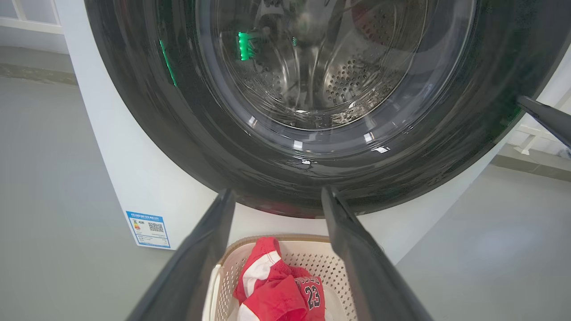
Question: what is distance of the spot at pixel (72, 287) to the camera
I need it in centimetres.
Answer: approx. 37.0 cm

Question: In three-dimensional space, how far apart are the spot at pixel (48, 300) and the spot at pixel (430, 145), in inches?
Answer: approx. 25.7 in

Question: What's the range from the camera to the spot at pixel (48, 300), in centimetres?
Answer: approx. 34.4 cm

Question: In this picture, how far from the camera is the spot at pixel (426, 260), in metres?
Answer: approx. 0.572 m

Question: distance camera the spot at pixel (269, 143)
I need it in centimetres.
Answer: approx. 29.7 cm

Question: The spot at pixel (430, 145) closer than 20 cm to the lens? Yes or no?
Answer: no

